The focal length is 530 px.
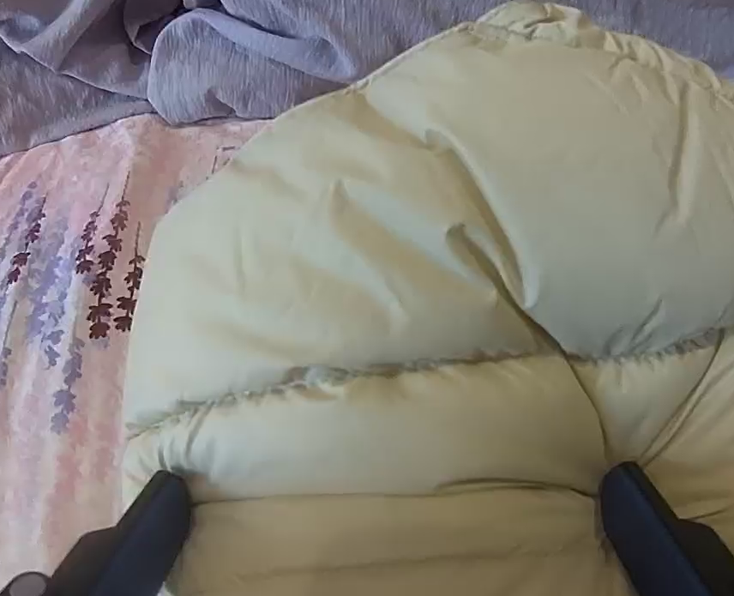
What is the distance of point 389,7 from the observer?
0.23 m

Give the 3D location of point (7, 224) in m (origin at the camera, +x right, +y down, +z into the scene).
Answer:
(-0.182, -0.040, 0.219)

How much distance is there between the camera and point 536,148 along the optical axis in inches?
3.56

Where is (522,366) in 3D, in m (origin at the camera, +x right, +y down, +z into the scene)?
(0.029, 0.013, 0.095)

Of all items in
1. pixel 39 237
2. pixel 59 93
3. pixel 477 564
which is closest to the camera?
pixel 477 564

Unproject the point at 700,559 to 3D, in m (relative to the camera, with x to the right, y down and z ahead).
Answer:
(0.055, 0.043, 0.066)

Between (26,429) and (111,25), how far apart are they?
224 mm

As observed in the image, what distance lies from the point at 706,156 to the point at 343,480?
0.312 ft

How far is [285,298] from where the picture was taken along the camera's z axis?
0.10 metres

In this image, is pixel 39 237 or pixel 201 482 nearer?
pixel 201 482

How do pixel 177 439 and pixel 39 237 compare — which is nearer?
pixel 177 439

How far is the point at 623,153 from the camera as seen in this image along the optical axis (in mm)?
88

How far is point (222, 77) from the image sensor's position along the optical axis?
253mm

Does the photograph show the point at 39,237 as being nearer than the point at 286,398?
No

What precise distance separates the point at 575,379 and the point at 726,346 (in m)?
0.04

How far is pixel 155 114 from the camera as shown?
10.63 inches

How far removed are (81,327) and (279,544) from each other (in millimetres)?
136

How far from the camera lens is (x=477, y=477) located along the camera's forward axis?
90 millimetres

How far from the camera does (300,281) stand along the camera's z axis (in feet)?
0.31

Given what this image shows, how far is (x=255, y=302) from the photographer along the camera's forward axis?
9.7 centimetres

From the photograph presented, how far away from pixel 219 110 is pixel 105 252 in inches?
4.16

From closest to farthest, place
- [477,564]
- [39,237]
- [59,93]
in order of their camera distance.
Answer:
[477,564] → [39,237] → [59,93]

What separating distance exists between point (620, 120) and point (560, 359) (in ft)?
0.16
